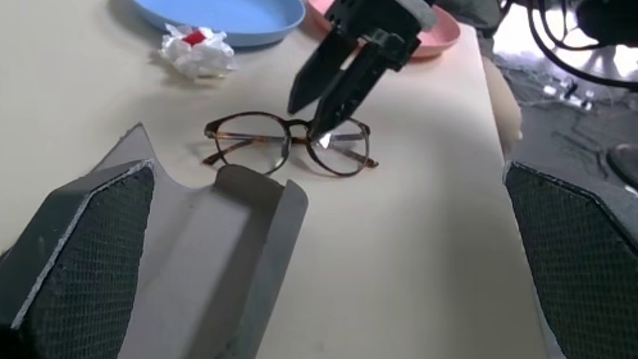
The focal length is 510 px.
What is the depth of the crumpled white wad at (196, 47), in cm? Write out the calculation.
Real span: about 4.4 cm
Edge pixels: (194, 79), (198, 29)
Apparent span = sqrt((198 - 194)^2 + (79 - 29)^2) = 50 px
Distance = focal length * real span / apparent span = 510 * 4.4 / 50 = 44.9 cm
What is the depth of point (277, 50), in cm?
50.8
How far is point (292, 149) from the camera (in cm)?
37.1
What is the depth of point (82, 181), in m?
0.08
